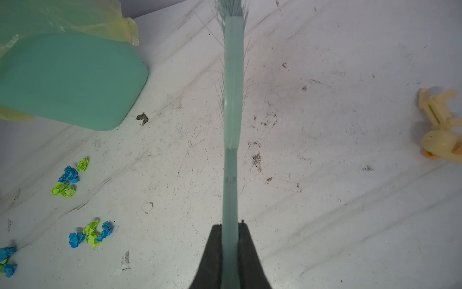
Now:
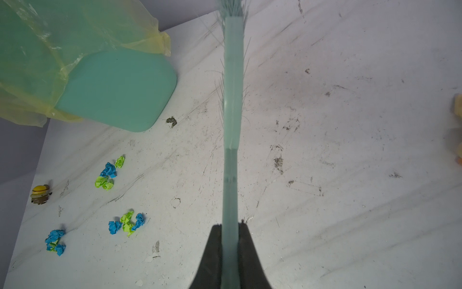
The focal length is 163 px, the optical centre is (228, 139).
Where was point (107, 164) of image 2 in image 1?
[67, 168]
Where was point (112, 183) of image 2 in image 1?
[73, 189]
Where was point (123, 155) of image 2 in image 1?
[87, 157]
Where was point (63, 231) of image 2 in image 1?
[13, 248]
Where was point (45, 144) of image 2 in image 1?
out of view
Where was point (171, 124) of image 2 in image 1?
[142, 121]
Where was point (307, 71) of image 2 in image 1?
[284, 65]
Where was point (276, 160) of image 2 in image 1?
[254, 157]
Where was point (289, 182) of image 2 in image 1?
[268, 179]
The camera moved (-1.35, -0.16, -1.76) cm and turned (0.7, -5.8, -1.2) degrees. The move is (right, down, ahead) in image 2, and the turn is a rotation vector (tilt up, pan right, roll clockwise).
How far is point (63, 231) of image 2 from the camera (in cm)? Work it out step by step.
Same point in image 1: (13, 248)
Lens distortion: small, but non-square pixels can throw off triangulation
Depth by eye ≈ 41.1 cm
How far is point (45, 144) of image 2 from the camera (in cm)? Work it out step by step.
Same point in image 1: out of view, so can't triangulate
Depth by eye ≈ 54.5 cm
